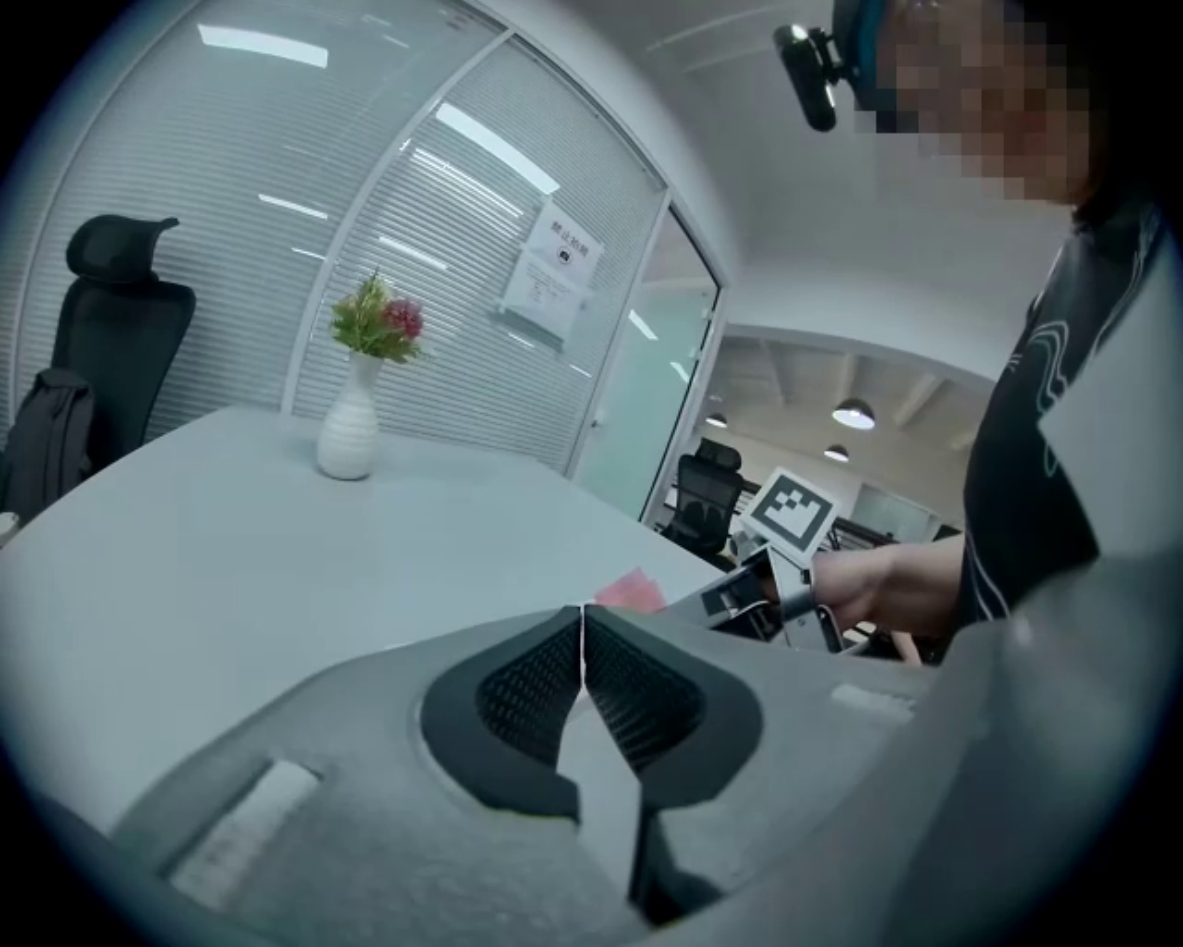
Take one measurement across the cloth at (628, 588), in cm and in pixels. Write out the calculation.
Physical size ≈ 5.3 cm
Edge pixels: (606, 584), (661, 594)
Size in pixels = √((661 - 606)² + (594 - 584)²) = 56 px
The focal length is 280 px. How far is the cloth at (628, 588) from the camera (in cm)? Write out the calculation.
Depth = focal length · physical size / size in pixels = 280 · 5.3 / 56 = 26.5 cm
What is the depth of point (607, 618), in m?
0.093
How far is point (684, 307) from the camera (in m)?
1.795
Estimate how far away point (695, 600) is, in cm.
20.6
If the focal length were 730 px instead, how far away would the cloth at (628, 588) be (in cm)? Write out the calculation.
Depth = focal length · physical size / size in pixels = 730 · 5.3 / 56 = 69.1 cm
